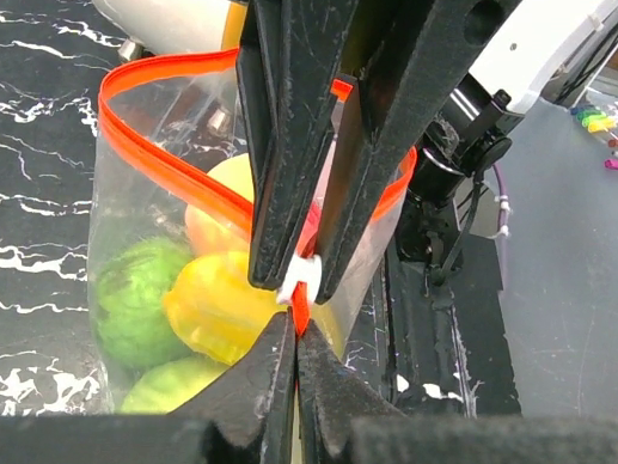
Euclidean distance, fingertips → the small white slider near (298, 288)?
about 1.6 cm
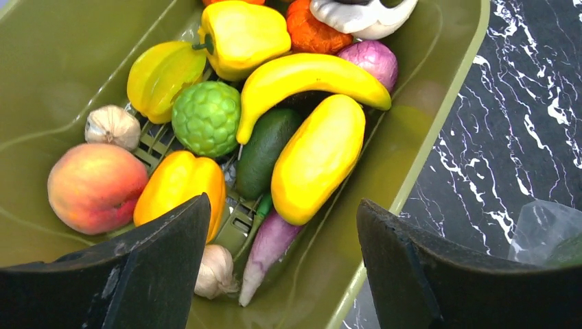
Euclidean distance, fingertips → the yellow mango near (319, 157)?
about 10.2 cm
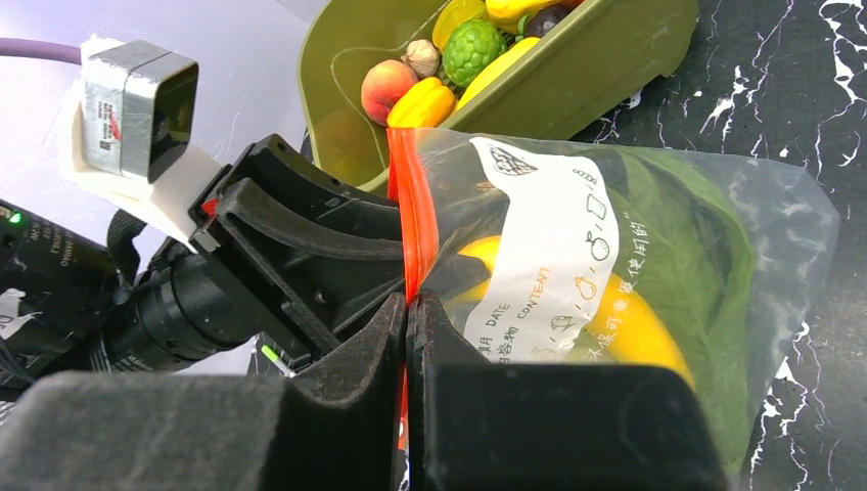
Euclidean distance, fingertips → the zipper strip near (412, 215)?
about 3.0 cm
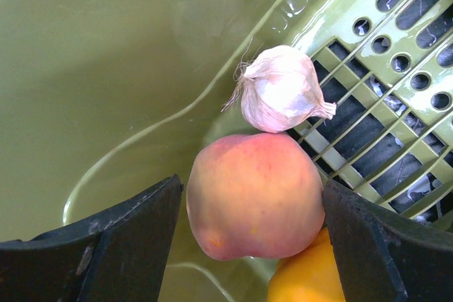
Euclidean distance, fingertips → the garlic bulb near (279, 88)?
about 5.2 cm
